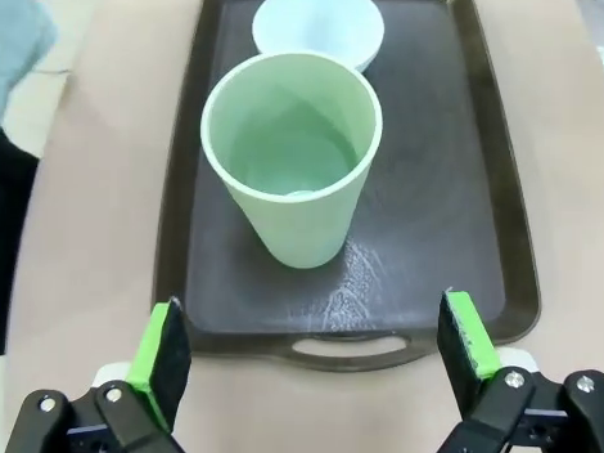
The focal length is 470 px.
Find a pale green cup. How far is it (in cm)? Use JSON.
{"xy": [291, 155], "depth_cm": 32.0}
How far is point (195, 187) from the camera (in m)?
0.381
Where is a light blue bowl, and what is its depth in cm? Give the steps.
Location: (318, 26)
Endpoints: (257, 11), (384, 34)
Apparent size = √((384 − 257)² + (34 − 11)²) = 129 px
Actual size ≈ 11.7 cm
Distance = focal length × actual size / apparent size = 470 × 11.7 / 129 = 42.6 cm
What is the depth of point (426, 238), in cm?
37.0
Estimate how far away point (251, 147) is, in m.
0.285
